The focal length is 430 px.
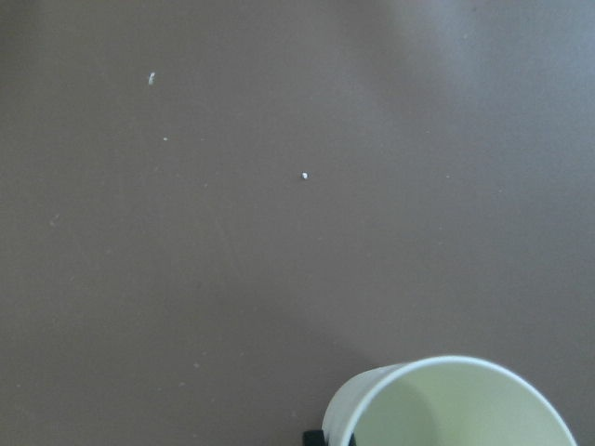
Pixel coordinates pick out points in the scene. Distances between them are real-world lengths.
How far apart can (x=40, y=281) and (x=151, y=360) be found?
6.5 cm

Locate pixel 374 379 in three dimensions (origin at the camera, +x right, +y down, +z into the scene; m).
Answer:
(0.035, 0.070, 0.198)

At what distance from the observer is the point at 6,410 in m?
0.189

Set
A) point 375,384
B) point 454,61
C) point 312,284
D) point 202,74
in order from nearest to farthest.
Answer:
point 375,384 < point 312,284 < point 202,74 < point 454,61

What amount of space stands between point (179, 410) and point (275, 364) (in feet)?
0.157

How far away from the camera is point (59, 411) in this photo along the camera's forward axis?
19.2 centimetres

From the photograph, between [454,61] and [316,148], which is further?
[454,61]

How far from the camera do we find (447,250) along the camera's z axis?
23.4 centimetres

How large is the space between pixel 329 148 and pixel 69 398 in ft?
0.579

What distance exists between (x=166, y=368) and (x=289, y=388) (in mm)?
58

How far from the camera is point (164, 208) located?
22.0cm

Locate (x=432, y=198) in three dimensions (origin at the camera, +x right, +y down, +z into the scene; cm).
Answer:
(7.5, -1.5, 24.1)

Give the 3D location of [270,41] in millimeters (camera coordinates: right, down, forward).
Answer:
(-16, -107, 252)

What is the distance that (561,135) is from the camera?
262mm

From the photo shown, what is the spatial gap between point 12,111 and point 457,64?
25.2cm

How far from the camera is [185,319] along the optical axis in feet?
0.683

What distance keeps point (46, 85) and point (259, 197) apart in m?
0.128

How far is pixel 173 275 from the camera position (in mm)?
213

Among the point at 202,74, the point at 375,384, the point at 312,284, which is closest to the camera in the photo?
the point at 375,384

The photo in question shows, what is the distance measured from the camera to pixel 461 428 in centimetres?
19.9

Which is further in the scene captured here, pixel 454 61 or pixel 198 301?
pixel 454 61

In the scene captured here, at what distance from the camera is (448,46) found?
26.7 centimetres

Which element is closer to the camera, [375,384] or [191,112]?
[375,384]
